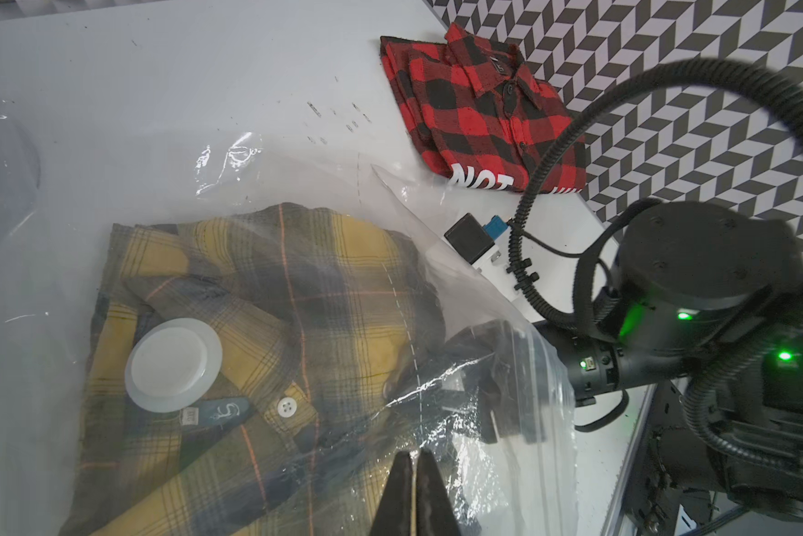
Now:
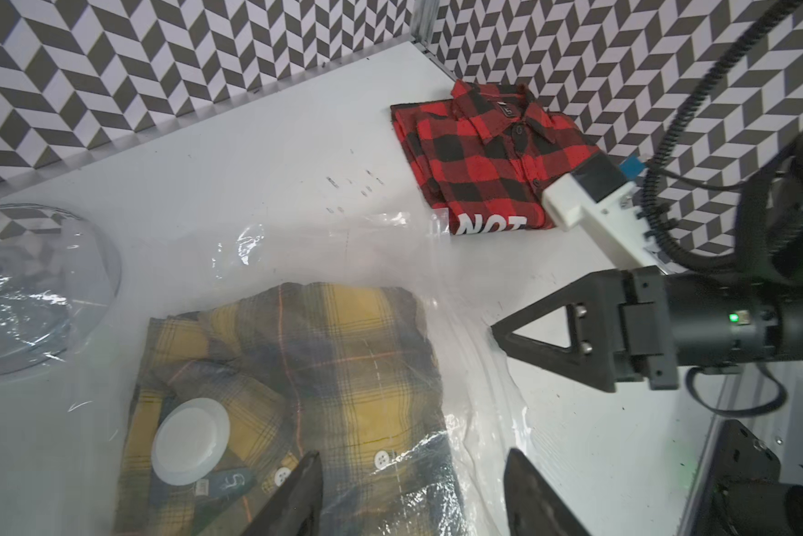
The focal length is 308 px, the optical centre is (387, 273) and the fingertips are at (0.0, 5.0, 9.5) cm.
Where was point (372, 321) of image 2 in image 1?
[380, 258]
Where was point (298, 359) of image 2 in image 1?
[305, 286]
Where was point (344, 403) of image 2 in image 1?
[356, 335]
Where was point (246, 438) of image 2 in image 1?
[243, 365]
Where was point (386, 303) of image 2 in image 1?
[392, 243]
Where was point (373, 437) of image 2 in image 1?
[386, 369]
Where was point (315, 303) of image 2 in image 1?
[322, 230]
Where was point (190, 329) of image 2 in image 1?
[165, 243]
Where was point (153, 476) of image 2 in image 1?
[128, 401]
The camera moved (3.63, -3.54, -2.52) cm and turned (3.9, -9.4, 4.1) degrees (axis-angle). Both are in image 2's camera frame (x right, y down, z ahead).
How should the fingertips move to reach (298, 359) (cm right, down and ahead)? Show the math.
Match in image 1: (305, 286)
Lens distortion: small, but non-square pixels can throw off triangulation
Depth by eye: about 23.6 cm
Right of the camera: about -6.9 cm
Down from the camera: about 6.2 cm
Offset = (right, down, depth) - fingertips = (-6.9, 6.2, 23.6) - (0.0, 5.0, 9.5) = (-6.9, 1.2, 14.1) cm
Between the fingers? no
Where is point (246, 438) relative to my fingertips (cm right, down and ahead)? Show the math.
Match in image 1: (243, 365)
Lens distortion: small, but non-square pixels can throw off triangulation
Depth by eye: about 20.5 cm
Right of the camera: about -9.5 cm
Down from the camera: about 10.3 cm
Offset = (right, down, depth) - fingertips = (-9.5, 10.3, 20.5) - (0.0, 5.0, 9.5) = (-9.5, 5.3, 11.0) cm
Between the fingers? no
